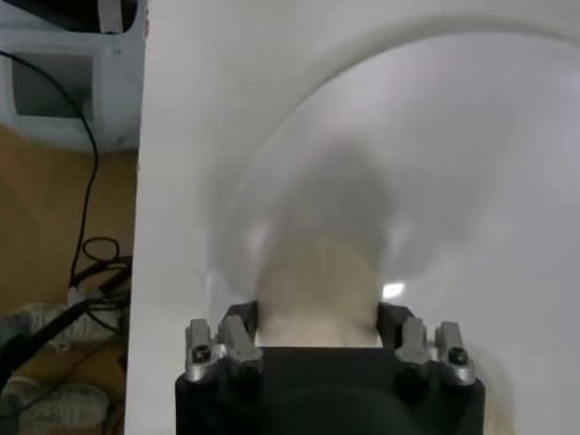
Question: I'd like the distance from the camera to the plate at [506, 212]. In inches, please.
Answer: In camera coordinates, the plate at [506, 212] has a depth of 9.3 in.

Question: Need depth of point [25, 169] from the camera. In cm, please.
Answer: Point [25, 169] has a depth from the camera of 104.4 cm.

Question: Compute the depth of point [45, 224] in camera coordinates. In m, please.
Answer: The distance from the camera to point [45, 224] is 1.047 m.

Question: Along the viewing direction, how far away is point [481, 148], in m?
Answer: Seen from the camera, point [481, 148] lies at a depth of 0.232 m.

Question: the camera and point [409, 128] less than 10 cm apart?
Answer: No.

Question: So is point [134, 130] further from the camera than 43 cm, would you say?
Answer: Yes.

